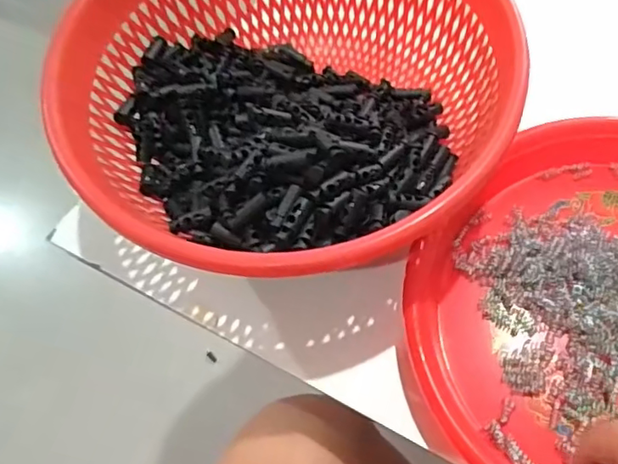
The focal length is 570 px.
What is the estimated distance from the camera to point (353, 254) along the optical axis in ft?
0.88

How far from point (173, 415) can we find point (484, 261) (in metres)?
0.62

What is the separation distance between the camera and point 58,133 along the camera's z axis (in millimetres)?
321

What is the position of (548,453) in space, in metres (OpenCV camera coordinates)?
(0.130, 0.120, 0.283)

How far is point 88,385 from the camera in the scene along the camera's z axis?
0.80 m

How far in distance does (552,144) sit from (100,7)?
0.957ft

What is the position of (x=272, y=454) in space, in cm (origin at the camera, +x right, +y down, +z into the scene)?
(-2.3, 14.5, 36.9)

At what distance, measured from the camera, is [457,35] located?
0.37 m

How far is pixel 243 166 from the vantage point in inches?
12.29

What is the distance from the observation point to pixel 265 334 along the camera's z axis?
351 mm

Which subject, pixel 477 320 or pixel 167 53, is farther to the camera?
pixel 167 53

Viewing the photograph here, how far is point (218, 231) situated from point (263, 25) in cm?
19.4

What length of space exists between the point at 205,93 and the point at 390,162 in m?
0.13

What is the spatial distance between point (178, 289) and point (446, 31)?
24.2 centimetres

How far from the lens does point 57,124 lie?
32.7 centimetres

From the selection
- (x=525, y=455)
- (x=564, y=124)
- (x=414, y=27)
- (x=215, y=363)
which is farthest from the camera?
(x=215, y=363)

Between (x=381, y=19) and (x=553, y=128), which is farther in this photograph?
(x=381, y=19)

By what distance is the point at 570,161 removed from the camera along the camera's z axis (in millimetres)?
366

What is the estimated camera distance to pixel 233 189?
1.047 ft

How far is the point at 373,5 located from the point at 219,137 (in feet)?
0.49

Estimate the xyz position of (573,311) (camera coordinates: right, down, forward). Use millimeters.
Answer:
(156, 46, 311)

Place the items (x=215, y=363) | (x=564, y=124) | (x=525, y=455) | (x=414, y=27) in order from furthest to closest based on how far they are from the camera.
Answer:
(x=215, y=363) → (x=414, y=27) → (x=564, y=124) → (x=525, y=455)

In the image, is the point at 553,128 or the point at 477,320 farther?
the point at 553,128
